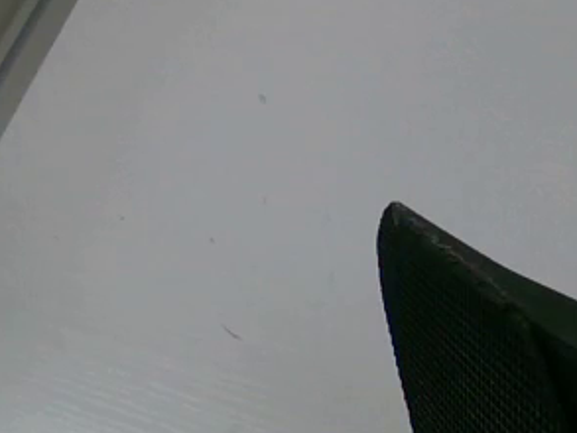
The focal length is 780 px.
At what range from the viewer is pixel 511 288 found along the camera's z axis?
0.106 metres

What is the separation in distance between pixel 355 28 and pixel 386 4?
3.7 cm

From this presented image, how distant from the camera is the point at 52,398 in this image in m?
0.396

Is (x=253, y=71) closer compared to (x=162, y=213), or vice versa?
(x=162, y=213)

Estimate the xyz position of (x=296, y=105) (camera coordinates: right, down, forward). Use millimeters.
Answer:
(5, -75, 520)

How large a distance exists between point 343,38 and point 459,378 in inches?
18.66

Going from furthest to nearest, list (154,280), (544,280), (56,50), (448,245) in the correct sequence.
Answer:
(56,50) > (544,280) > (154,280) > (448,245)

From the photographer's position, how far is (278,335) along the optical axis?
434mm

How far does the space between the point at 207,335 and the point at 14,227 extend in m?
0.130

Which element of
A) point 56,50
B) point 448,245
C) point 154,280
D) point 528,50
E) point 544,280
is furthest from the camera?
point 528,50

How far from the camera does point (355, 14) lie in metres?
0.574

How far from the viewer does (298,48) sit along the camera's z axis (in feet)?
1.797

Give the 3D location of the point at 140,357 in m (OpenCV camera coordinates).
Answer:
(-0.079, 0.074, 0.415)

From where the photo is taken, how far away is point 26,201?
0.451 m

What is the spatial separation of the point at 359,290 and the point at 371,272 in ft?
0.047

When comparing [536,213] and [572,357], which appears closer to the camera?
[572,357]

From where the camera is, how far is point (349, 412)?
419 mm

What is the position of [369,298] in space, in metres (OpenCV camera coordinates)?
(0.044, 0.045, 0.455)

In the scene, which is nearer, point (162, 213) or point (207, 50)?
point (162, 213)

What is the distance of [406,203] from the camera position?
49.2cm

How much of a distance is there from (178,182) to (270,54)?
5.01 inches

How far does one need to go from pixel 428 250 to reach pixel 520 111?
45.1 centimetres

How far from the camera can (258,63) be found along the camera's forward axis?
534mm
